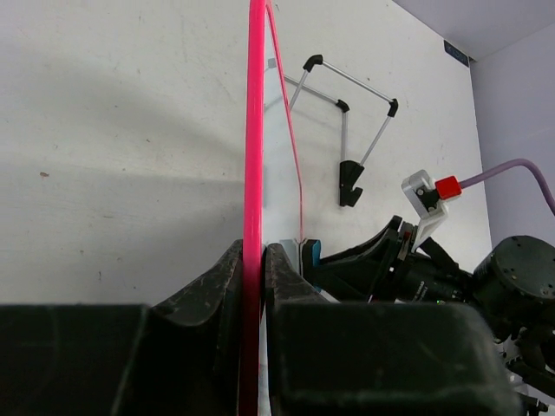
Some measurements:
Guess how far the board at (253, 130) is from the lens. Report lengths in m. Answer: 0.131 metres.
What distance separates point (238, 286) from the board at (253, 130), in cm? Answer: 6.2 centimetres.
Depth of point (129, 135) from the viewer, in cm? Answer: 36.3 centimetres.
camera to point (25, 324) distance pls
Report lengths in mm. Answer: 33 millimetres.
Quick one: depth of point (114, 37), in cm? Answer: 37.0 centimetres.
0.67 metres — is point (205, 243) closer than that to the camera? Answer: Yes.
